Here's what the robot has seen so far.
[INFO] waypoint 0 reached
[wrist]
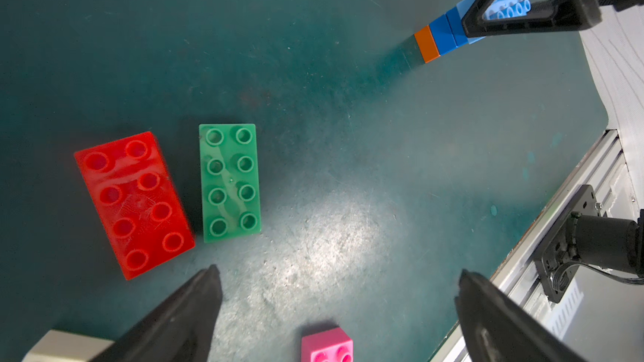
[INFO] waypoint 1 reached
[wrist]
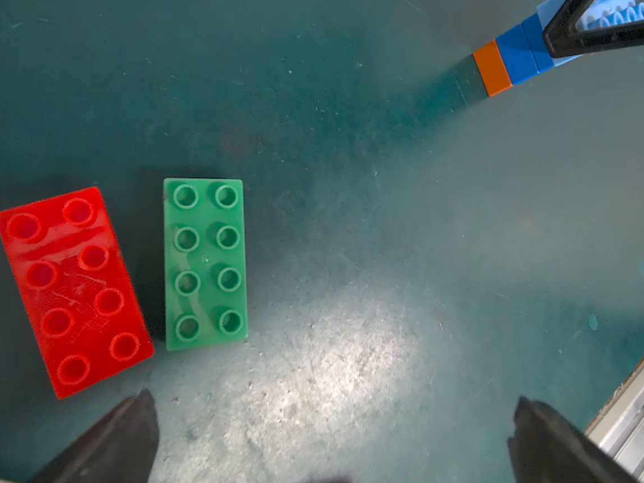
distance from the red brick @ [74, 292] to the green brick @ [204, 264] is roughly forty-four millimetres
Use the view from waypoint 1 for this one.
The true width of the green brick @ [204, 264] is thirty-one millimetres.
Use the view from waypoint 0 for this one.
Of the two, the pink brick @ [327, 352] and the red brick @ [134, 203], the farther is the pink brick.
